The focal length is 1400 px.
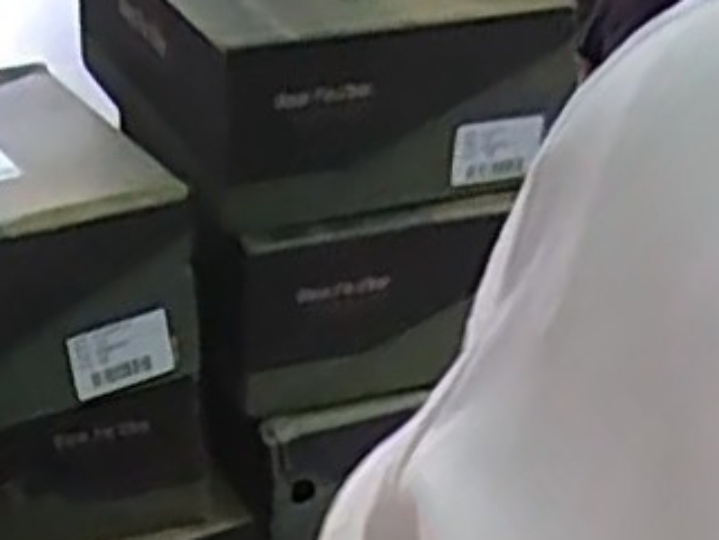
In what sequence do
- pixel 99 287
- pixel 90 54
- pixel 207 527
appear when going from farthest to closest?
pixel 90 54 > pixel 207 527 > pixel 99 287

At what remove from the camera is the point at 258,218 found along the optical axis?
875 millimetres

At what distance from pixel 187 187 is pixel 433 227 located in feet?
0.573

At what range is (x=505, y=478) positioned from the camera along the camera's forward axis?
0.840 ft

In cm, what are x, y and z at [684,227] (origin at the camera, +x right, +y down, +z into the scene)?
(5.5, -0.7, 24.7)

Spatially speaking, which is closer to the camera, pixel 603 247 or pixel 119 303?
pixel 603 247

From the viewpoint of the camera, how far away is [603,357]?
249mm

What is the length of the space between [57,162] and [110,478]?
215 millimetres

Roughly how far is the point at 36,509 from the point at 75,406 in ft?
0.299

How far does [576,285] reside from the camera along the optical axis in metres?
0.261

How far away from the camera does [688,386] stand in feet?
0.765

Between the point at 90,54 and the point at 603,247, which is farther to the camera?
the point at 90,54

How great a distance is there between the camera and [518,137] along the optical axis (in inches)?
37.95

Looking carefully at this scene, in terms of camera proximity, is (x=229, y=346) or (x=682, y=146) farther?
(x=229, y=346)

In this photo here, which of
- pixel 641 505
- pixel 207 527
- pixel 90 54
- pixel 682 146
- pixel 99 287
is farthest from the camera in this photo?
pixel 90 54

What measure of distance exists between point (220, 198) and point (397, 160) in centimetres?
13.2

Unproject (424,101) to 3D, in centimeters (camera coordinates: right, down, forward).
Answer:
(4.2, -10.9, 91.4)

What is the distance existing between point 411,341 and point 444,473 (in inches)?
27.24

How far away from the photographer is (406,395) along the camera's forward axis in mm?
967

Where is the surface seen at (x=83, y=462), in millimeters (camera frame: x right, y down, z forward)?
(-183, 129, 926)

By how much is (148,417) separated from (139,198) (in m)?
0.156

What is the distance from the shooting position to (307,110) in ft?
2.866

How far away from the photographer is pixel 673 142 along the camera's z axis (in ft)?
0.844
